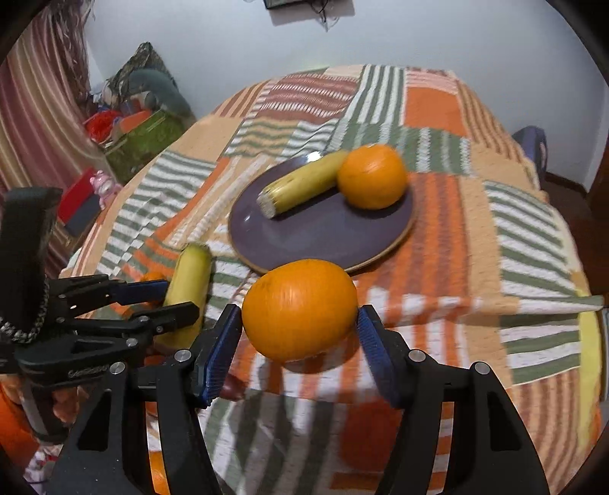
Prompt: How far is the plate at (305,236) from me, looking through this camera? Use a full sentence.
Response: From where the picture was taken, the plate at (305,236) is about 8.5 in away.

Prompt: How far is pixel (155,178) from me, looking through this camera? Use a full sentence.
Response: From where the picture was taken, pixel (155,178) is about 13.6 in away.

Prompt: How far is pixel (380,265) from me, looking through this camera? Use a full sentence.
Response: From where the picture was taken, pixel (380,265) is about 6.9 in away.

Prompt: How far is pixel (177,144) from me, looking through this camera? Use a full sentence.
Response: From where the picture was taken, pixel (177,144) is about 14.8 in away.

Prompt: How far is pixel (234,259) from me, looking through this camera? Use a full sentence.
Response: From where the picture was taken, pixel (234,259) is about 8.7 in away.

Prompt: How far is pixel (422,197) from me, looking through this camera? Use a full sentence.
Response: From where the picture was taken, pixel (422,197) is about 8.6 in away.

